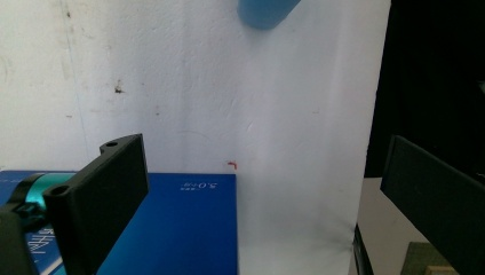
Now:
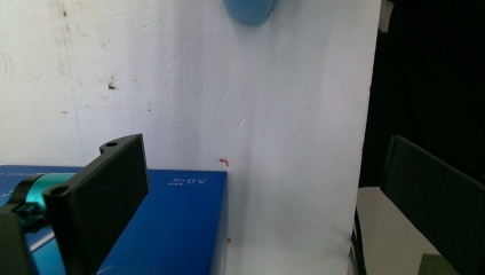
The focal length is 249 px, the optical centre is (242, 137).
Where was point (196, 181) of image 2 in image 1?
[207, 186]
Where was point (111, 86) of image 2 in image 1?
[118, 90]
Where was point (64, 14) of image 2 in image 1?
[68, 15]
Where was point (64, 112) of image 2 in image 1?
[69, 116]
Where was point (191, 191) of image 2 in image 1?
[204, 197]
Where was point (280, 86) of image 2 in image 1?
[289, 90]
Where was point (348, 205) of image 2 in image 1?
[352, 204]
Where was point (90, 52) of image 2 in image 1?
[96, 54]
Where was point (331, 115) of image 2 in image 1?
[338, 118]
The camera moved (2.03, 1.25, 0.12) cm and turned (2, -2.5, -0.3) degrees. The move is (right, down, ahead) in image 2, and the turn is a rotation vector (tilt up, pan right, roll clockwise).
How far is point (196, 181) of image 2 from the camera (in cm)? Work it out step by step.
Same point in image 1: (207, 186)
Lens distortion: small
Without the rotation = (207, 186) rotated by (-2, 2.5, 0.3) degrees = (218, 195)
Shift in x = 218 - 196 = 22 px
Pixels from centre = 218 - 242 = -24 px
Depth = (focal length × move right - pixels from centre × move ahead) / shift = (249 × 2.03 - (-24) × 0.12) / 22 = (505.47 - (-2.88)) / 22 = 508.35 / 22 = 23.1 cm
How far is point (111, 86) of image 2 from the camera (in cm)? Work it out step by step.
Same point in image 1: (118, 90)
Lens distortion: small
Without the rotation = (118, 90) rotated by (-2, 2.5, 0.3) degrees = (132, 99)
Shift in x = 132 - 111 = 21 px
Pixels from centre = 132 - 242 = -110 px
Depth = (focal length × move right - pixels from centre × move ahead) / shift = (249 × 2.03 - (-110) × 0.12) / 21 = (505.47 - (-13.2)) / 21 = 518.67 / 21 = 24.7 cm
